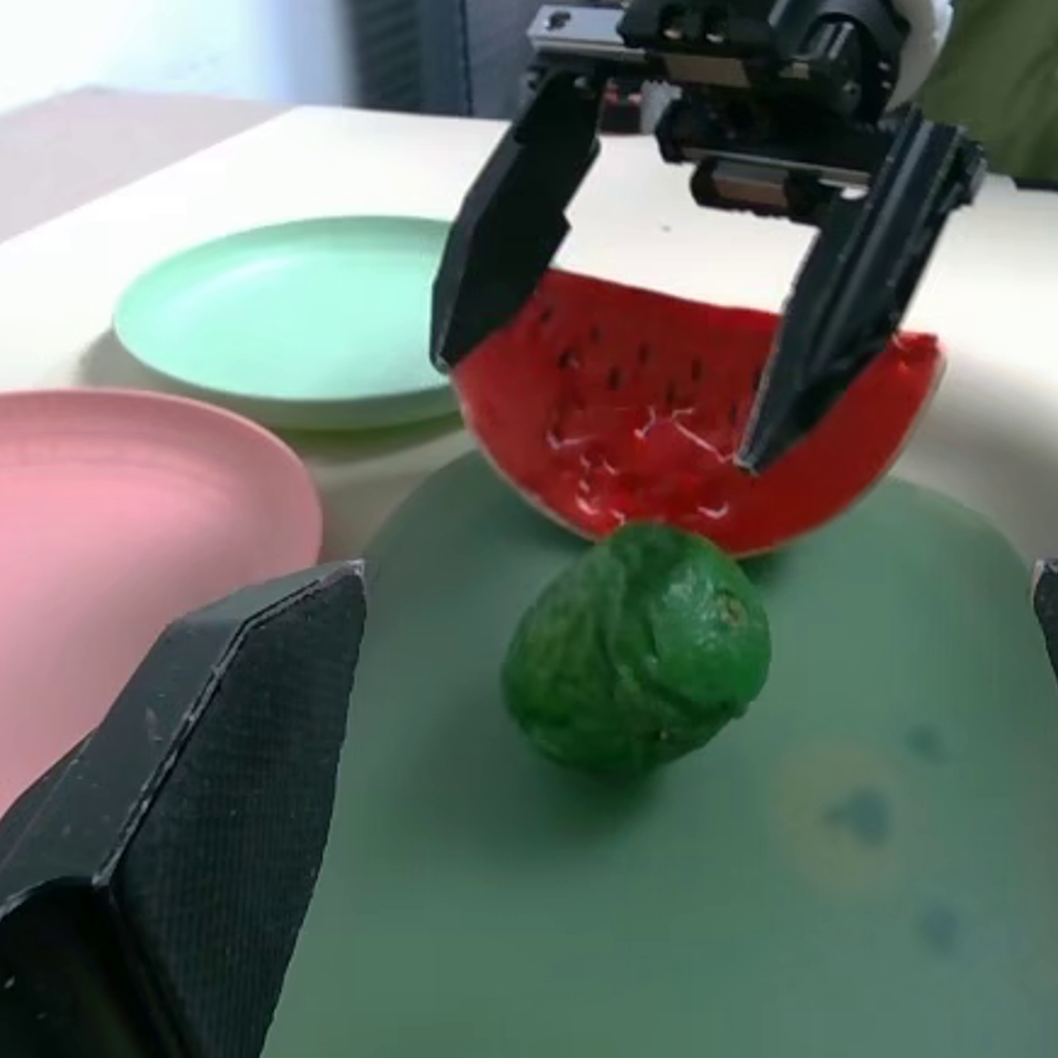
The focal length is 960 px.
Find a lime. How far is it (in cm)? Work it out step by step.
Location: (639, 649)
Edge pixels: (532, 741), (741, 567)
Size in the image = √((741 - 532)² + (741 - 567)²) = 272 px
Actual size ≈ 6.1 cm
Distance = focal length · actual size / size in the image = 960 · 6.1 / 272 = 21.5 cm
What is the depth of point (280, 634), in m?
0.080
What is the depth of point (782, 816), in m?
0.235
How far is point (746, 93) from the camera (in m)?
0.197
